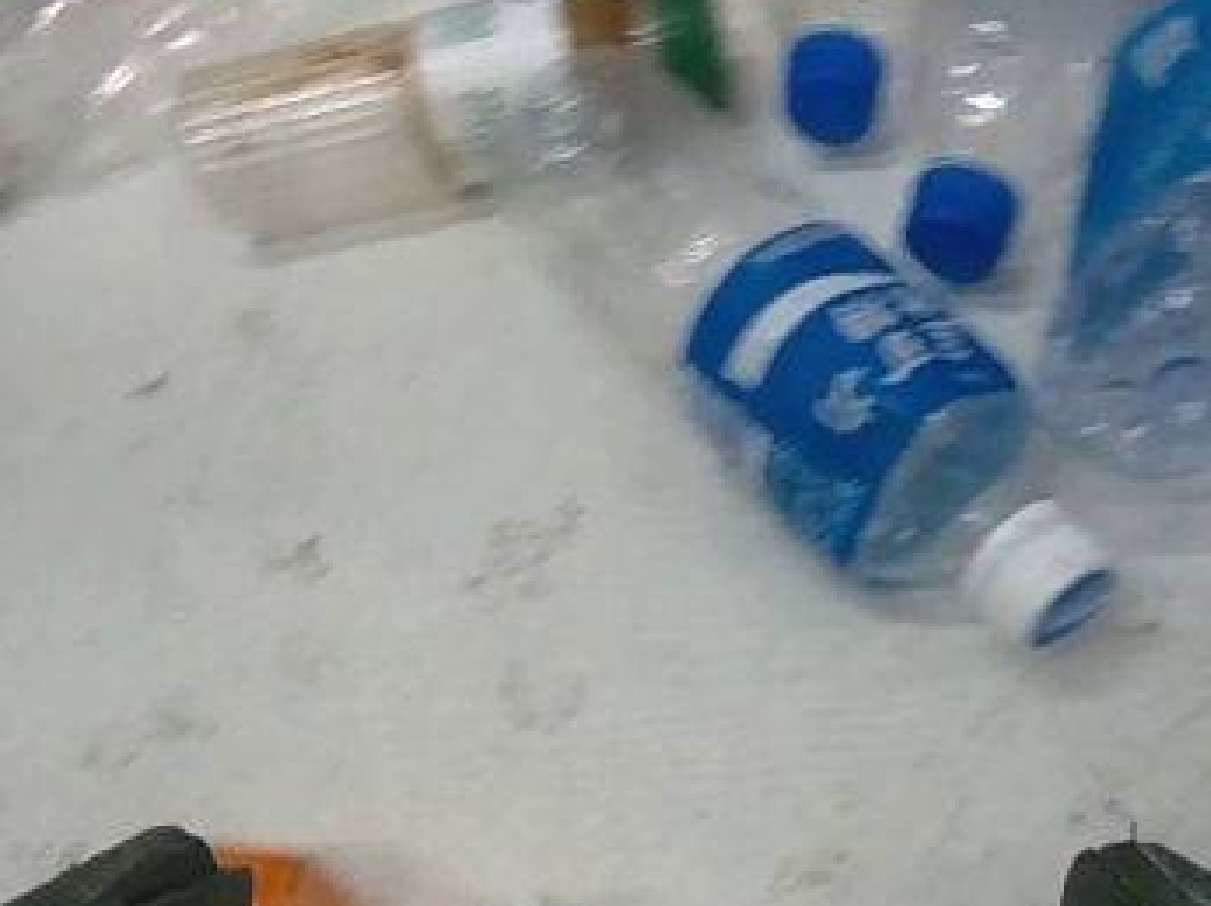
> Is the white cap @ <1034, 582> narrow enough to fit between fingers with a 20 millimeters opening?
No.
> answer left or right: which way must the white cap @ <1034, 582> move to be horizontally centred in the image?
Left.
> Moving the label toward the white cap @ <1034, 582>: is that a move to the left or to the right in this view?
Right.
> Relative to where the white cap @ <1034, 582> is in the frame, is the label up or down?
Up.
